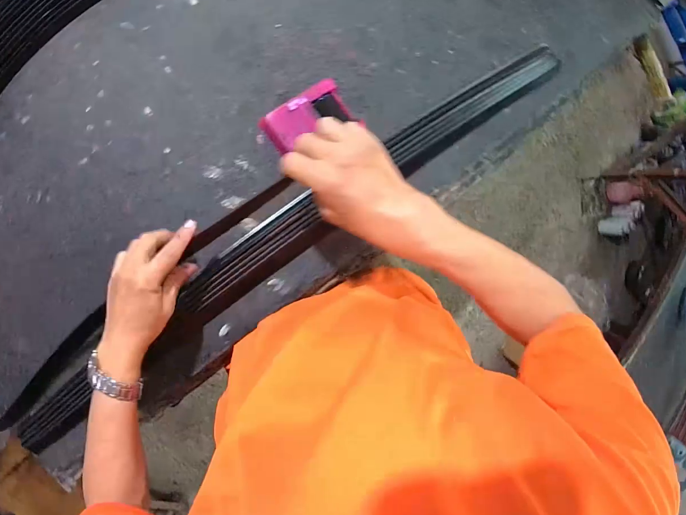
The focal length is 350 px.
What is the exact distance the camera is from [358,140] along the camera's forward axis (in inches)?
12.41

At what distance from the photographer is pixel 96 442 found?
0.264 m

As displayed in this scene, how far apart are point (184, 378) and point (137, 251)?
21.3 centimetres

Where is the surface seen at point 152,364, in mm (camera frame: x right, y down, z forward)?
(-261, 149, 417)

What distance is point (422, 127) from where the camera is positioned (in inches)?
18.94

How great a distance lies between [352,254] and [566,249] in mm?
1649

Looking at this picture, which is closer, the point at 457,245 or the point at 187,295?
the point at 457,245

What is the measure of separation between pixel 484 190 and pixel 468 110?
3.496 ft

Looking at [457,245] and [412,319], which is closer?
[457,245]

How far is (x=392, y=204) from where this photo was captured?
31.1 cm

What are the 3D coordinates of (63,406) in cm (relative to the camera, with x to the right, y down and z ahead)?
(-43.2, 23.6, 38.0)

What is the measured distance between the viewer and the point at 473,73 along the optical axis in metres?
0.493

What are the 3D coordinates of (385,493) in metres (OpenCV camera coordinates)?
(0.028, 0.135, 0.167)

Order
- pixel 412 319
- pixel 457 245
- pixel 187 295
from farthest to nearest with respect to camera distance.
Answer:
pixel 187 295, pixel 412 319, pixel 457 245

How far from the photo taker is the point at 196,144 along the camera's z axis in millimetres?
424

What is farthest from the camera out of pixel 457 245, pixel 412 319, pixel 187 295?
pixel 187 295

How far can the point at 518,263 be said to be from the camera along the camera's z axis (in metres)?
0.315

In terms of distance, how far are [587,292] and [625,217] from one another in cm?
51.8

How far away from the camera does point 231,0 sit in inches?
16.08

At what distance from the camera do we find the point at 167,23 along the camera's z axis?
390 millimetres

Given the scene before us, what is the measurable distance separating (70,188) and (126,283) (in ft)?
0.702

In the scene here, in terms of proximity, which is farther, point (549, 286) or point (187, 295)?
point (187, 295)

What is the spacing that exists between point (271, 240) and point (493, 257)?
26.8 cm
